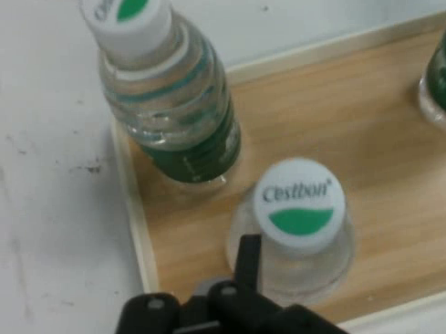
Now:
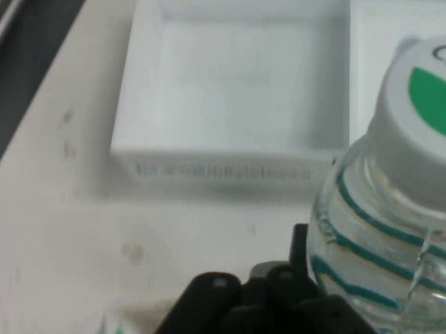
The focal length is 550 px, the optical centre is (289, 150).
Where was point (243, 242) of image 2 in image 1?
[251, 1]
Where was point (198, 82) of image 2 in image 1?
out of view
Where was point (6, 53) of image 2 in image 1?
out of view
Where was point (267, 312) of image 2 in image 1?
moved
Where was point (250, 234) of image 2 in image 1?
out of view
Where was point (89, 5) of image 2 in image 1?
out of view
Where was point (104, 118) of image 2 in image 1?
out of view
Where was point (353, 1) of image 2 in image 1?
out of view
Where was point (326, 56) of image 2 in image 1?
out of view
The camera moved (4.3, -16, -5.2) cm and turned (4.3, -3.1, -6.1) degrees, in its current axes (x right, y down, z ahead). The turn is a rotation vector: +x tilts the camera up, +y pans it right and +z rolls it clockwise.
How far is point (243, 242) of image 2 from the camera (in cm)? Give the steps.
Match in image 1: (251, 1)
Lens distortion: small
Without the rotation = (251, 1) rotated by (-4.3, 3.1, 6.1) degrees = (295, 43)
Parallax in y = 43 - 242 = -199 px
Pixels from centre = 43 - 150 = -107 px
Depth = (focal length * move down - pixels from centre * move ahead) / parallax = (550 * (-16) - (-107) * (-5.2)) / (-199) = (-8800 - 556.4) / (-199) = -9356.4 / (-199) = 47.0 cm
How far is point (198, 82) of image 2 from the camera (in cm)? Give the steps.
Match in image 1: out of view, so can't triangulate
Depth by eye: about 54.0 cm
